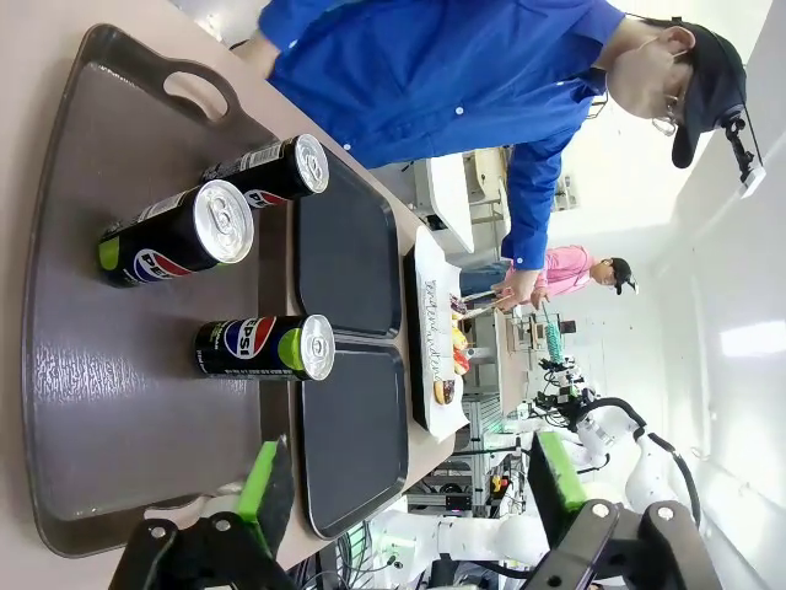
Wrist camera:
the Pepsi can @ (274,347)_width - 4.7cm
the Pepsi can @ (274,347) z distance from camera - 31.7cm
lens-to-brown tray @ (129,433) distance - 28.4cm
